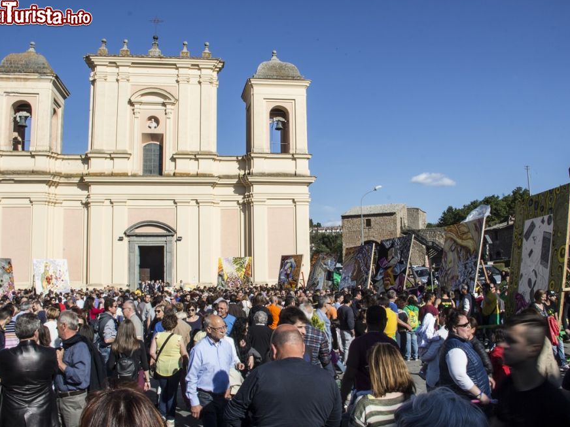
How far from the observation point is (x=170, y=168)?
96.0 ft

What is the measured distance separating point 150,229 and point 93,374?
905 inches

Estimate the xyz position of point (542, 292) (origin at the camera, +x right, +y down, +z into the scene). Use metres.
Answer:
(5.06, 1.55, 9.98)

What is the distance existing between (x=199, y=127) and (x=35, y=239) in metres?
10.8

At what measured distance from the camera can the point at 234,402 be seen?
382cm

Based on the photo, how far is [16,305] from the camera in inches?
474

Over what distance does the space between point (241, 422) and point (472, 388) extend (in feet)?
7.04

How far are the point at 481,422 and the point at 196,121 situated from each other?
94.3 feet

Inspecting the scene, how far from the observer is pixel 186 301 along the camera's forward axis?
473 inches

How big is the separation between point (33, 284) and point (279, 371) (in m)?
24.9

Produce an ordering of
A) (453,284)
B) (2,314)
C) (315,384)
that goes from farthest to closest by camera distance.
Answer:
(453,284) → (2,314) → (315,384)

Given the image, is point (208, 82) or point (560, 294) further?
point (208, 82)

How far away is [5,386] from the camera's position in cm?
502

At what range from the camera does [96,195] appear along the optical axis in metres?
28.2

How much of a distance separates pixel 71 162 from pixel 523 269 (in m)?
25.1

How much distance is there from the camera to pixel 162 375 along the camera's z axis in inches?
276

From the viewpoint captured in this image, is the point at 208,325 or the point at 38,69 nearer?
the point at 208,325

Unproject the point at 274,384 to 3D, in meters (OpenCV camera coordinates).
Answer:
(-0.08, 1.25, 3.72)

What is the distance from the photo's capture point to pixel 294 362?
389 cm

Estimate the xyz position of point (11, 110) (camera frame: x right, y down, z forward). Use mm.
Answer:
(-15293, -5743, 28384)

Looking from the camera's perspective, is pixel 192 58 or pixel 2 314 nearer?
pixel 2 314

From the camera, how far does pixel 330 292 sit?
16.4 metres

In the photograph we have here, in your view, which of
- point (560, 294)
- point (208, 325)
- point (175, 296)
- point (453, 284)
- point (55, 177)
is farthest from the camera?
point (55, 177)
